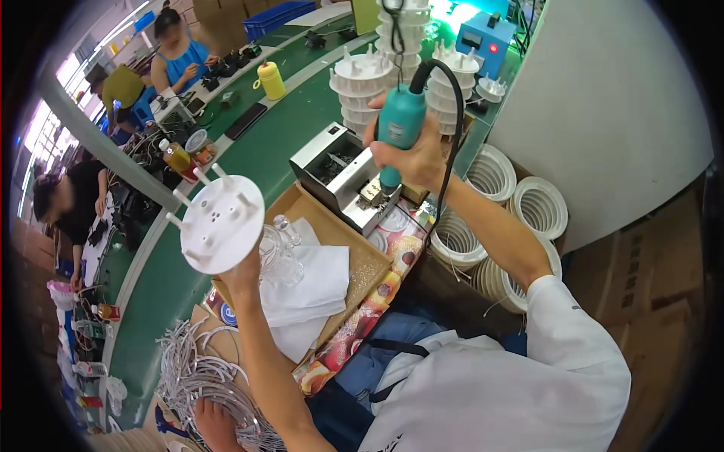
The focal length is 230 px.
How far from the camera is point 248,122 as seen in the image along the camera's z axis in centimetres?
64.6

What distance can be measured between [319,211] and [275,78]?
492 millimetres

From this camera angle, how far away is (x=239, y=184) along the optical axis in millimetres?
210

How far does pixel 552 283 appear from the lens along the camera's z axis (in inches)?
8.83

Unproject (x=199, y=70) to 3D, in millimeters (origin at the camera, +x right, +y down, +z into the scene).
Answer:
(-928, -842, 819)

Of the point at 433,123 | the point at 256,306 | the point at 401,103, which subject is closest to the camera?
the point at 401,103

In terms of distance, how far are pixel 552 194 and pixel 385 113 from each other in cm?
74.3

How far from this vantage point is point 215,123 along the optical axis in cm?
67.9

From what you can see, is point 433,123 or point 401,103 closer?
point 401,103

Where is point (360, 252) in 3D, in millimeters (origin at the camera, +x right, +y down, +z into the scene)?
(-14, 64, 485)

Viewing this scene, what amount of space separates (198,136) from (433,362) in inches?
33.77

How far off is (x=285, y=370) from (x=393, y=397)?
234 millimetres

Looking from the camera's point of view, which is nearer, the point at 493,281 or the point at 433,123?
the point at 433,123

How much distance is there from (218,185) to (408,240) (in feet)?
1.282

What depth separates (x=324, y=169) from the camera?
0.453 meters

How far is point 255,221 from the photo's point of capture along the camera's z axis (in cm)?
19.4

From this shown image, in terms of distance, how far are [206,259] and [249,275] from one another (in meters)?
0.067

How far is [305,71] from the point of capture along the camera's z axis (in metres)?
0.717

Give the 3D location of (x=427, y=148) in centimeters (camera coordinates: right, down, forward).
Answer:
(6.4, -7.7, 22.9)

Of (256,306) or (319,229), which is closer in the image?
(256,306)

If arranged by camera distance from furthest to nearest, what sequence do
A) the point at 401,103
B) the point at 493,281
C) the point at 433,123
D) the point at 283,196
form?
the point at 493,281, the point at 283,196, the point at 433,123, the point at 401,103

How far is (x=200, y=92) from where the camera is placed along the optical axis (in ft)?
2.460

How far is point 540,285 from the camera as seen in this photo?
24.1cm
